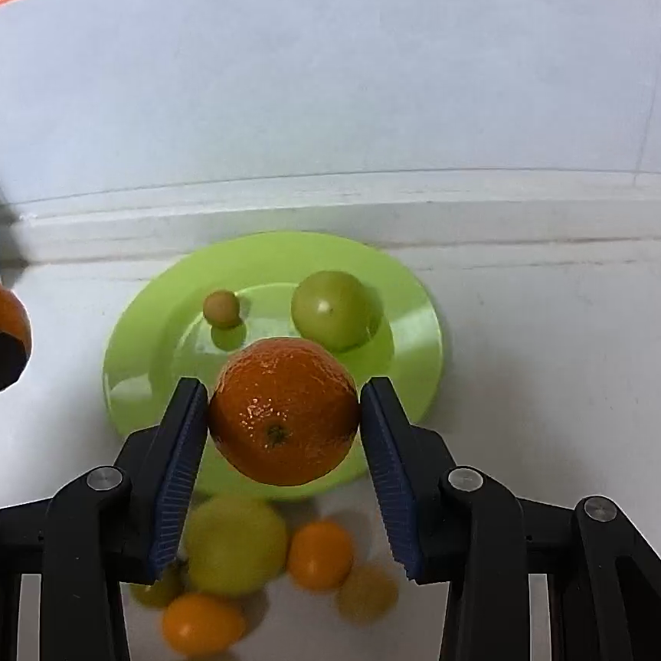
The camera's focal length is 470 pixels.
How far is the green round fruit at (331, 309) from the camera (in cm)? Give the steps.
Actual size ≈ 5.6 cm
Endpoints: (298, 283), (369, 339)
Apparent size = √((369 − 298)² + (339 − 283)²) = 90 px
Distance from the camera = focal length × actual size / apparent size = 470 × 5.6 / 90 = 29.2 cm
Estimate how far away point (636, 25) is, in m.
0.24
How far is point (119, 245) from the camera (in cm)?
40.6
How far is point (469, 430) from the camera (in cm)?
24.6
